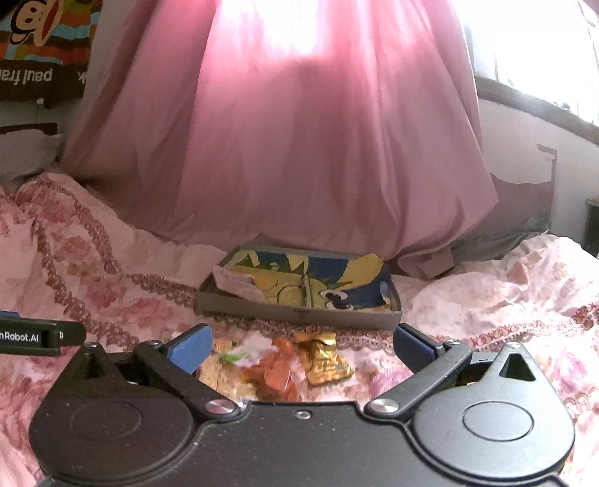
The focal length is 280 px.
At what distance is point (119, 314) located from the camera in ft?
1.442

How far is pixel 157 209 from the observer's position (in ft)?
2.906

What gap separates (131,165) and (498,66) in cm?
132.6

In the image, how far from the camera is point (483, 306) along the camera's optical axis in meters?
0.446

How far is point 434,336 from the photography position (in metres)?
0.418

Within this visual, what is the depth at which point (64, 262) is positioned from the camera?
45.7 centimetres

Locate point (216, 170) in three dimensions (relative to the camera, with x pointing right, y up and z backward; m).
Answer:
(-0.258, 0.264, -0.782)

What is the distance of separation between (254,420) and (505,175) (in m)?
0.918

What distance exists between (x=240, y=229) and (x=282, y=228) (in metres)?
0.132

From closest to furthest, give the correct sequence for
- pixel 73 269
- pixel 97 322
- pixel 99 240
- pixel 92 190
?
pixel 97 322, pixel 73 269, pixel 99 240, pixel 92 190

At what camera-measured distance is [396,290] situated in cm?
50.8

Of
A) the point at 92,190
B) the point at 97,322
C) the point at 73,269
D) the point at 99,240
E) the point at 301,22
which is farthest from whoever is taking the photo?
the point at 92,190

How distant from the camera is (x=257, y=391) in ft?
1.023

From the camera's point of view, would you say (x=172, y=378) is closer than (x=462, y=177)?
Yes

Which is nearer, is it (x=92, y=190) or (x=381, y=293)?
(x=381, y=293)

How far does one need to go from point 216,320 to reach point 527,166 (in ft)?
3.139

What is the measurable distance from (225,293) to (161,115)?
71.1 centimetres

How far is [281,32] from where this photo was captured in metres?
0.627

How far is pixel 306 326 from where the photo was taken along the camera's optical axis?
45.3 centimetres

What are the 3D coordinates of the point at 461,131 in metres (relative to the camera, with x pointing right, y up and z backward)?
(0.375, 0.301, -0.535)

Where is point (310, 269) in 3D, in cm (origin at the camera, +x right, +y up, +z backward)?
(1.9, -2.6, -65.9)

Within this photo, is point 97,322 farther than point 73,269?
No

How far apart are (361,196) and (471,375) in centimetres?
63.0
